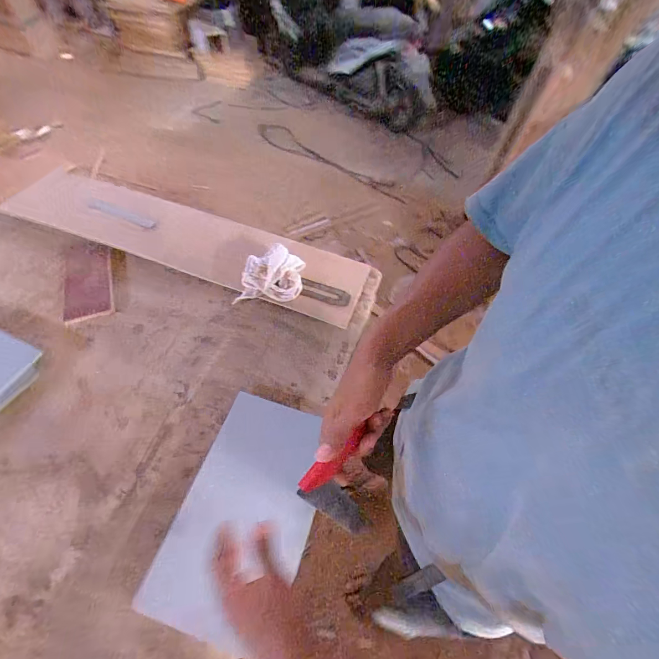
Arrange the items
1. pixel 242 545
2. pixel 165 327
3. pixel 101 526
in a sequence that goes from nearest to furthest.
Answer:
pixel 242 545 < pixel 101 526 < pixel 165 327

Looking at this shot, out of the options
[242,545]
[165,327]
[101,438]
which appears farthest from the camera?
[165,327]

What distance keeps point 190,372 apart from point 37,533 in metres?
0.301

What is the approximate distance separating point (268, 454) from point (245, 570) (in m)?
0.168

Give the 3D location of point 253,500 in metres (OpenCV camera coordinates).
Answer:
(-0.117, 0.262, 0.523)

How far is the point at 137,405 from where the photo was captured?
59.1 centimetres

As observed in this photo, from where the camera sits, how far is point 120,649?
0.430m

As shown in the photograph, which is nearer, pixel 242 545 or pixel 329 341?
pixel 242 545

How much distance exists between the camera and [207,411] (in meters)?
0.593

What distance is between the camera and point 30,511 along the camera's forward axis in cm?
50.3

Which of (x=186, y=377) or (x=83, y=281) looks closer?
(x=186, y=377)

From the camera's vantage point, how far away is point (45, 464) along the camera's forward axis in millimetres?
535

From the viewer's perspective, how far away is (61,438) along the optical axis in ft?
1.827

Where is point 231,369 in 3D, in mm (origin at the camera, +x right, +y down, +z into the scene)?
(-183, 74, 640)

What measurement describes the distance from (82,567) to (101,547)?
2.8 cm

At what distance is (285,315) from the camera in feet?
2.315

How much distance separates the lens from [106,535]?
493 millimetres

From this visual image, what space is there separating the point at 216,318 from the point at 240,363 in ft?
0.383

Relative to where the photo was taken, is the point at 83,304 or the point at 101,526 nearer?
the point at 101,526

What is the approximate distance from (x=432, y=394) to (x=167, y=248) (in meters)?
0.734

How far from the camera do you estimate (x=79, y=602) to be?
17.73 inches

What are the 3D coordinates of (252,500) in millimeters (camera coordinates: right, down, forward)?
(-118, 262, 522)

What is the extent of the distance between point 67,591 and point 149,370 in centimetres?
32.4
